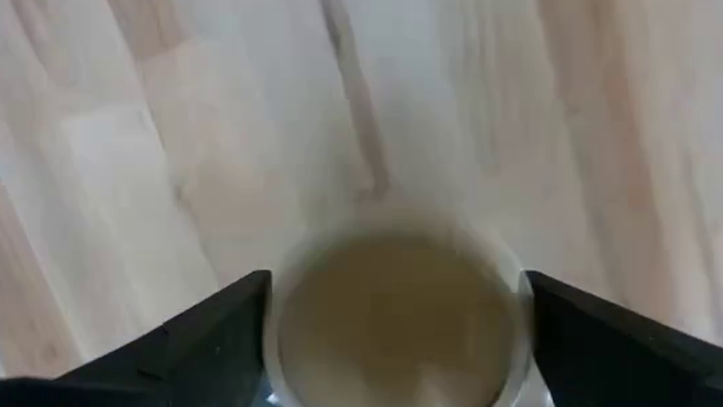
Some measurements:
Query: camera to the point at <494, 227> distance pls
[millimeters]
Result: Around 199 mm.
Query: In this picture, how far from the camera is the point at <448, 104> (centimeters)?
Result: Around 19.1 cm.
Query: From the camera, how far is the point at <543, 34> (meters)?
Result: Around 0.184 m.
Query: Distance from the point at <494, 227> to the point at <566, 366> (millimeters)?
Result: Around 118 mm.
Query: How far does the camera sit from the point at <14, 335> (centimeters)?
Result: Around 22.6 cm.
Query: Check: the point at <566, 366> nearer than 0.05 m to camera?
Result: No.
